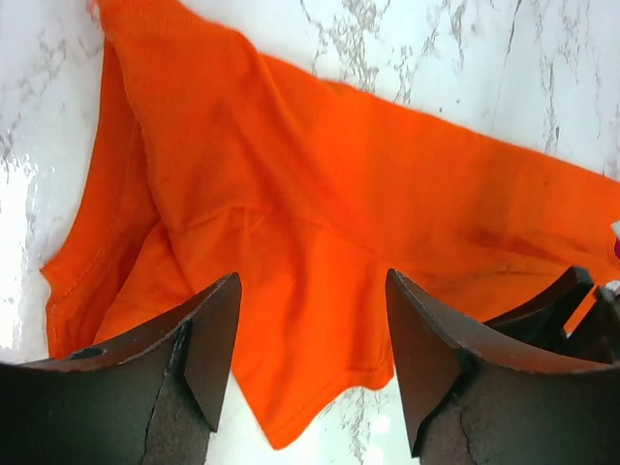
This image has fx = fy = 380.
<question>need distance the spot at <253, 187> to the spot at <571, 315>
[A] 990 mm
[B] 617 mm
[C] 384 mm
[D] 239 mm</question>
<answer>D</answer>
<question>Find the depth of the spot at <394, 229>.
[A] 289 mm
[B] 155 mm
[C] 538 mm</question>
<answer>A</answer>
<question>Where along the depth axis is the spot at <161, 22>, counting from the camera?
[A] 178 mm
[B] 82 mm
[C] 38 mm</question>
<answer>A</answer>
